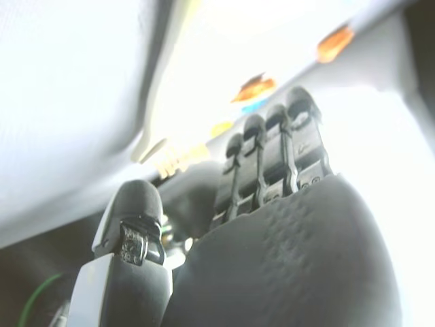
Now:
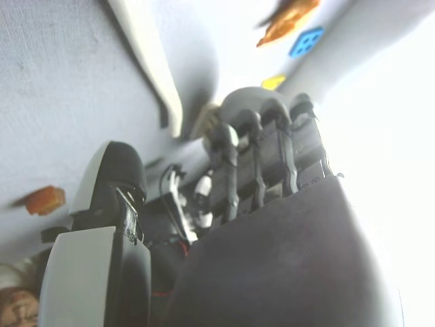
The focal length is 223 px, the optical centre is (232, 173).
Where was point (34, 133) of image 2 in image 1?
[7, 141]
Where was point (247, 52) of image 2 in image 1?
[218, 104]
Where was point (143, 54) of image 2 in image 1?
[157, 95]
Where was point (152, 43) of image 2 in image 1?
[168, 89]
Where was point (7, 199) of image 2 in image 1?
out of view
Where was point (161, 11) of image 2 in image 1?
[183, 68]
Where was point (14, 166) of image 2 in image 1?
out of view
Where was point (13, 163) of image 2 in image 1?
out of view
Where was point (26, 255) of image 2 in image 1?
out of view
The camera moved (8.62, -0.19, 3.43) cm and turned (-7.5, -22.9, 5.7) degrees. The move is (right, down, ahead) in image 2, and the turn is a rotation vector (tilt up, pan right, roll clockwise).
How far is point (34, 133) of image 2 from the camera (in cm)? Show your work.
Same point in image 1: (7, 141)
Lens distortion: too large to triangulate
Depth ≈ 22.4 cm
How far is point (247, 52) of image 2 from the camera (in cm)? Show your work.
Same point in image 1: (218, 104)
Lens distortion: small
Corrected for the turn = (218, 104) rotated by (7.5, 22.9, -5.7) degrees = (302, 63)
Shift in x = 302 - 247 = 55 px
Pixels from centre = 302 - 232 = 70 px
Depth = (focal length * move right - pixels from centre * move ahead) / shift = (223 * 8.62 - 70 * 3.43) / 55 = (1922.26 - 240.1) / 55 = 1682.16 / 55 = 30.6 cm
